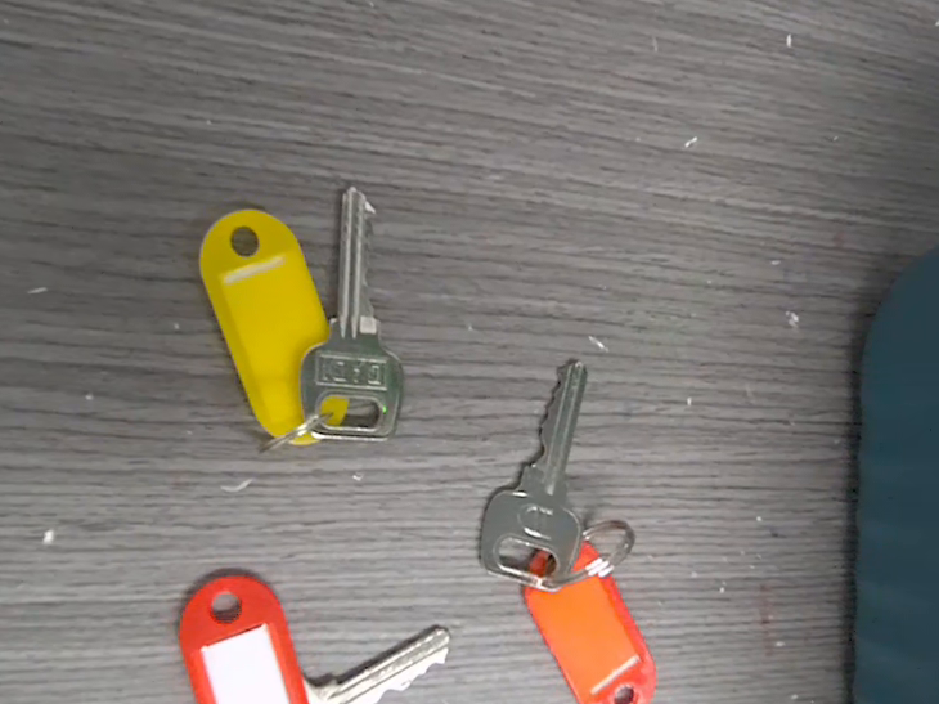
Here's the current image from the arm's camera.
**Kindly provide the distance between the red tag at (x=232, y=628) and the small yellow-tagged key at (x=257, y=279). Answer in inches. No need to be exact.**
About 3 in, straight-line.

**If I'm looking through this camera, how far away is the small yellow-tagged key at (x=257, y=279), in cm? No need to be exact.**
19 cm from the camera.

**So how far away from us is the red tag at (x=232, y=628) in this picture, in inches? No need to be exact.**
It's about 7 in away.

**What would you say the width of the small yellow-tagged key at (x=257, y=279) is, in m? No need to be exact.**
I'd estimate 0.02 m.

